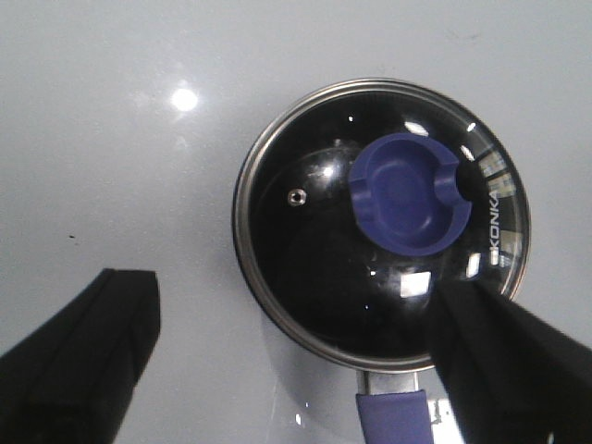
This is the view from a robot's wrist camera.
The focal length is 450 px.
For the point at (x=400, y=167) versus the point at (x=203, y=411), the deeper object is the point at (x=203, y=411).
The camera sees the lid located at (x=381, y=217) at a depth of 21.7 cm.
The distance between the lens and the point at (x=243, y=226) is 25.4 cm.
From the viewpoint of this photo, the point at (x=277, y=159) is 26.4 cm away.
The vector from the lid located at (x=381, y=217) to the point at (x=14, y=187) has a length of 27.9 cm.
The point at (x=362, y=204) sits 21.6 cm from the camera.
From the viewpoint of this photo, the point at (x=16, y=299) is 31.9 cm away.
